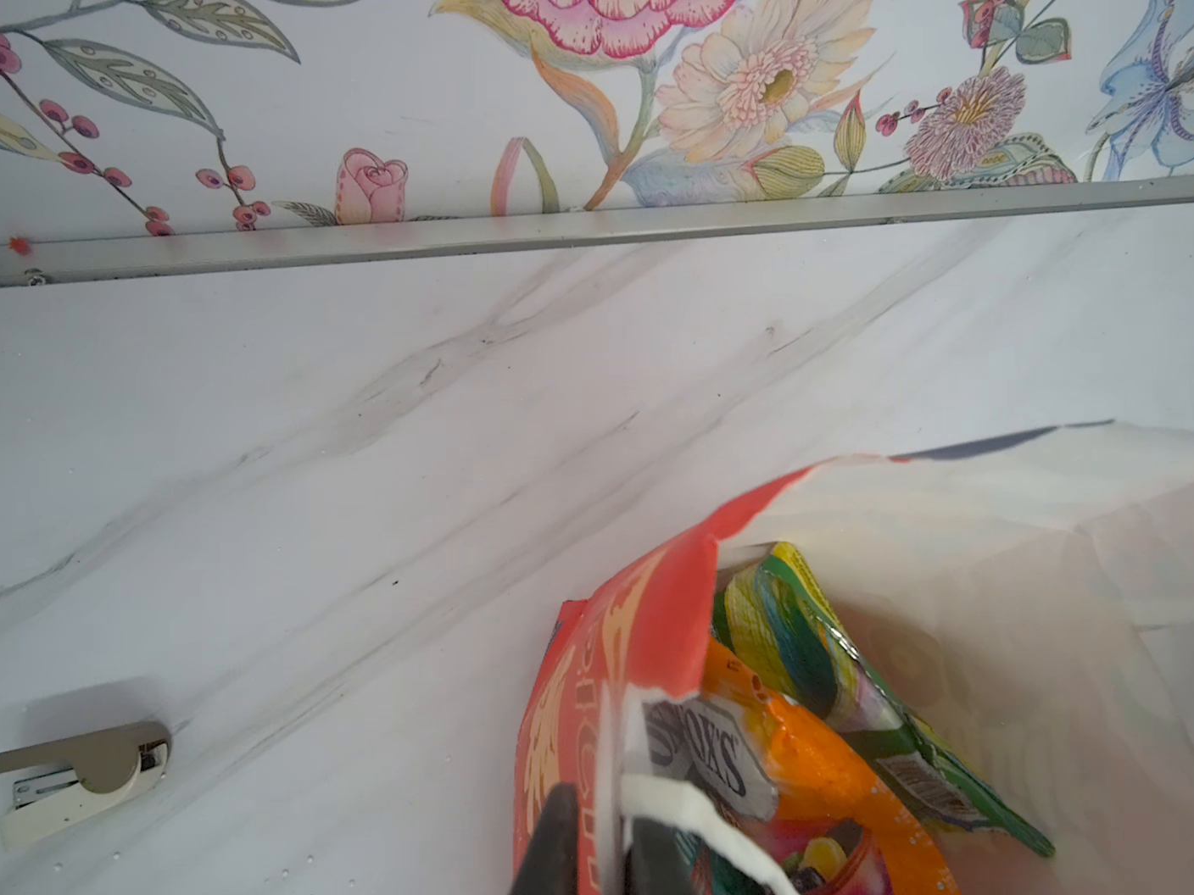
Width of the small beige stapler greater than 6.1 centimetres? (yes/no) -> No.
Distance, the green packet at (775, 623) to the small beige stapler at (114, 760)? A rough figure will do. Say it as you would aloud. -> Thirty centimetres.
